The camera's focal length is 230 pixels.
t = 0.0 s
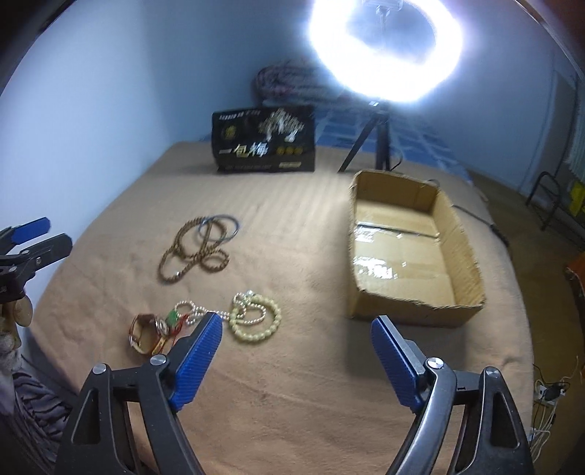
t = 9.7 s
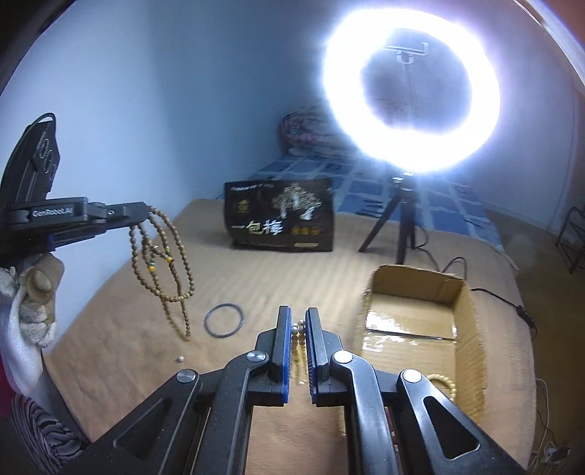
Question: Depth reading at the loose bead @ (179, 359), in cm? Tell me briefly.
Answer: Depth: 30.1 cm.

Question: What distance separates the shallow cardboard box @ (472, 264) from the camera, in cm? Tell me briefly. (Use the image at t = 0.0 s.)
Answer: Its depth is about 23.4 cm.

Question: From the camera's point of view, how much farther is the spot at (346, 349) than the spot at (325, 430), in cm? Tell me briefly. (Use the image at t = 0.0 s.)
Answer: Estimated 5.9 cm.

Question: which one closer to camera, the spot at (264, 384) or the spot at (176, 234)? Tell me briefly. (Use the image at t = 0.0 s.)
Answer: Pretty sure it's the spot at (264, 384).

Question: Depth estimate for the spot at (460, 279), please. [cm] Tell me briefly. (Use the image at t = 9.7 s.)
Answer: Looks like 29.5 cm.

